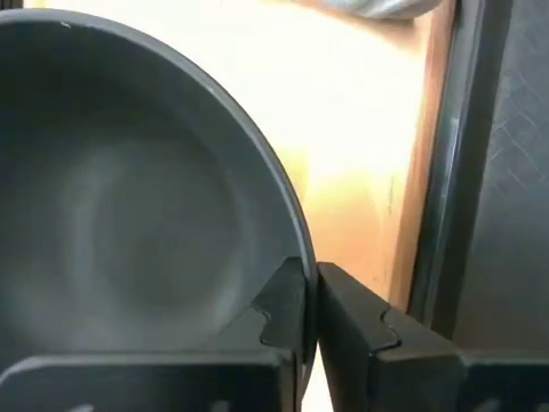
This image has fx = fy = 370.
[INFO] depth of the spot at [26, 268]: 14.3 cm
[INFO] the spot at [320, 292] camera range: 8.9 cm
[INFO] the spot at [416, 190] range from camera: 17.5 cm
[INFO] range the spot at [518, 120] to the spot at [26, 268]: 21.6 cm
